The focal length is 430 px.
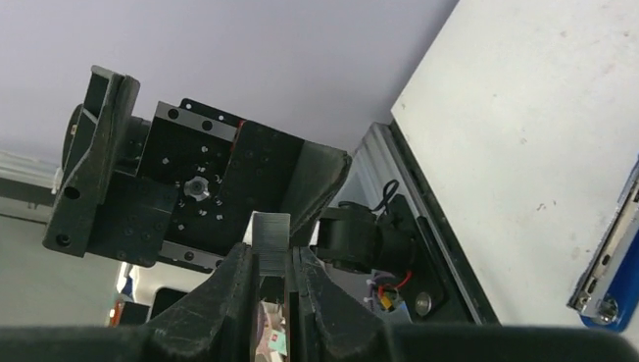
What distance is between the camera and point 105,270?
2.862 meters

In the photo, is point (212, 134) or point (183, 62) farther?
point (183, 62)

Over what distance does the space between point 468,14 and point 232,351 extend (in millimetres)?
680

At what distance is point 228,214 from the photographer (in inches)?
10.14

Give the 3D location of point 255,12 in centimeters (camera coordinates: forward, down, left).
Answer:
(66.0, -26.0, 10.0)

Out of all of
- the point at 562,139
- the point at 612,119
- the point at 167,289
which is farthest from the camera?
the point at 562,139

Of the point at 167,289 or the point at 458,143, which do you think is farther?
the point at 458,143

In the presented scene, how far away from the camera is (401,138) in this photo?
754mm

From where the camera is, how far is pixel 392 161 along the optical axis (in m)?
0.729

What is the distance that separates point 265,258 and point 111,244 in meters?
0.136

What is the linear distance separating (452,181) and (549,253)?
17.8 centimetres

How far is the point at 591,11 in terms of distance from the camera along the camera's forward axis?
0.467 meters

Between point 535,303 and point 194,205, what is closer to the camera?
point 194,205

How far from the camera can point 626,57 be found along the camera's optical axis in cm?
42.0

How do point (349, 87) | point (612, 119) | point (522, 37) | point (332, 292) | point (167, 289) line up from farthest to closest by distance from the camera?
point (349, 87) → point (522, 37) → point (612, 119) → point (167, 289) → point (332, 292)

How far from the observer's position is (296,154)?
256 millimetres

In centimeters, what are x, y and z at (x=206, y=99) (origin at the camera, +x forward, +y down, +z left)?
(74.1, -14.3, 20.0)

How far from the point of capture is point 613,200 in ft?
1.293

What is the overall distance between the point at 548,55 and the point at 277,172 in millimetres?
396

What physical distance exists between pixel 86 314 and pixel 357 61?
2695mm

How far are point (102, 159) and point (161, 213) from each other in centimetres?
6.2

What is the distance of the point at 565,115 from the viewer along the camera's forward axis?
0.460 metres

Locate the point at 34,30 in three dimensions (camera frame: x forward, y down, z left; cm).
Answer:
(61.6, -23.0, 43.5)
